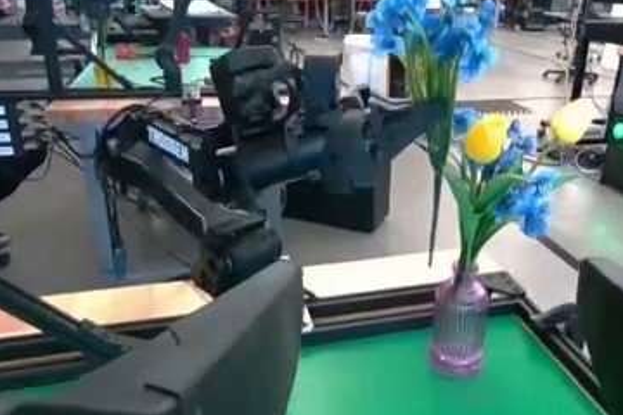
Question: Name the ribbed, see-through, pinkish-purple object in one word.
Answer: Vase

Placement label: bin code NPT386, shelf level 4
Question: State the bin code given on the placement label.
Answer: The bin code is NPT386.

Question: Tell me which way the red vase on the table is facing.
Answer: The vase is pinkish-purple, not red.

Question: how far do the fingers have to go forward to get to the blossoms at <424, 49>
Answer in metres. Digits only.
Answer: 0.408

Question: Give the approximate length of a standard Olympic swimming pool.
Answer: About 50 metres

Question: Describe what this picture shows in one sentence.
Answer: A black robot arm holds a stem of blue artificial-looking flowers beside a vase of blue and yellow flowers on a green tabletop, with a workshop-like room behind.

